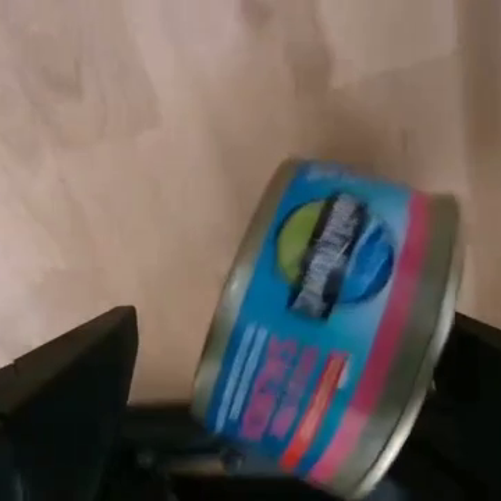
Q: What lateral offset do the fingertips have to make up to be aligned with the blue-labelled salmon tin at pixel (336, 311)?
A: 0.9 cm to the right
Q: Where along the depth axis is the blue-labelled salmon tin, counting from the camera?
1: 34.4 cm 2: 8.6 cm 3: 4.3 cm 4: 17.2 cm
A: 2
